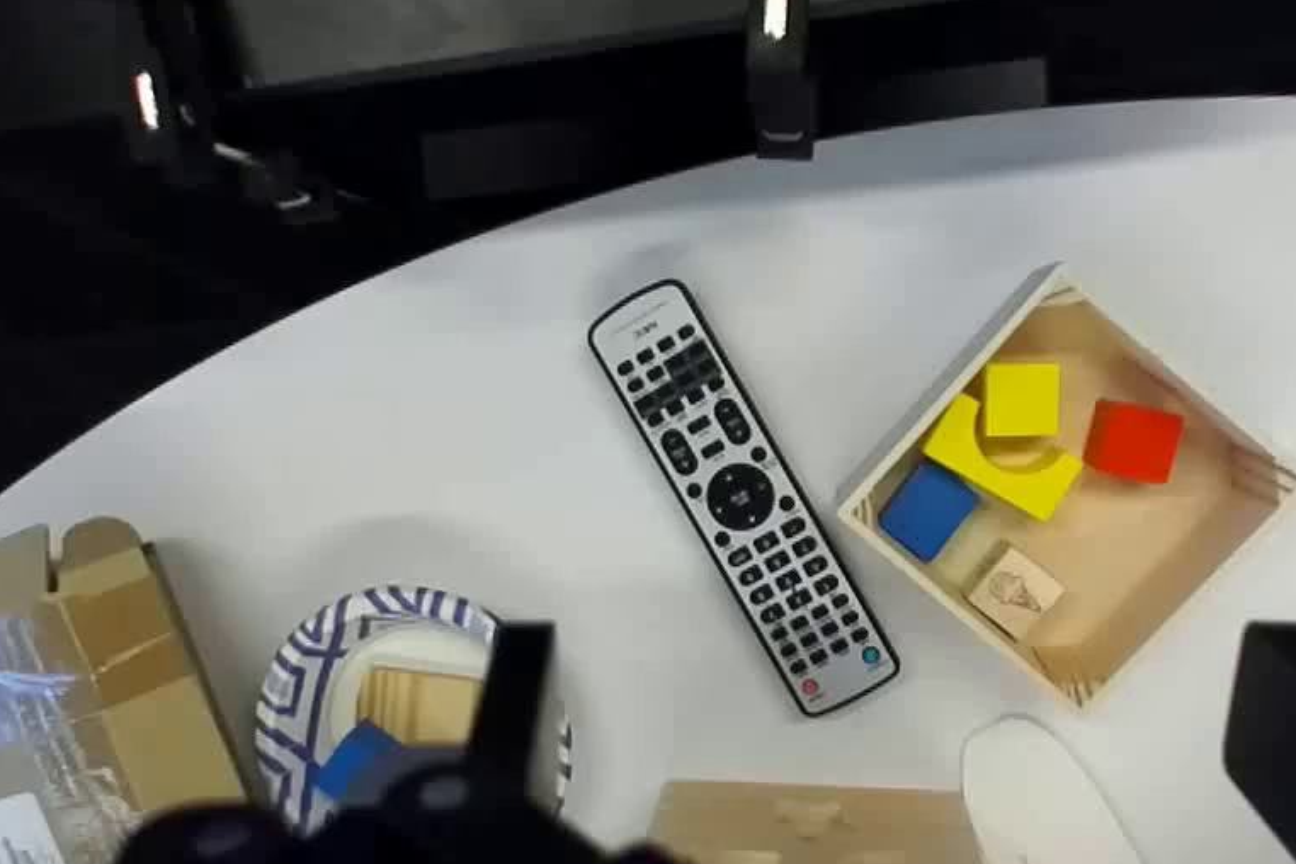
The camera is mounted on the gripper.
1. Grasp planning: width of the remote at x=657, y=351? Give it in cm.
about 5.0 cm
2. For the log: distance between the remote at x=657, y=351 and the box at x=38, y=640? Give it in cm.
about 30.1 cm
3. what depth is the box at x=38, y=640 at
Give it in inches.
about 21.7 in
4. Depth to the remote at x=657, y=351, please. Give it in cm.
about 55.6 cm
